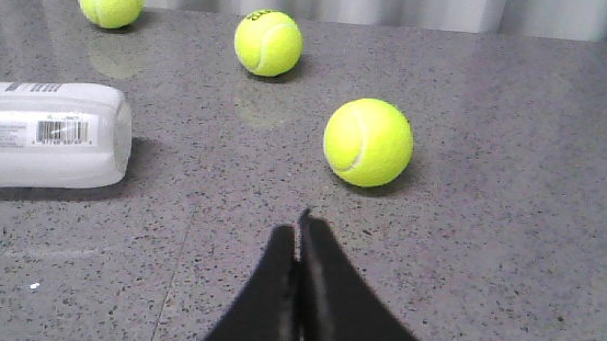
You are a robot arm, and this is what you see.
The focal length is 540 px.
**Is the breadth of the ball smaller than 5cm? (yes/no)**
No

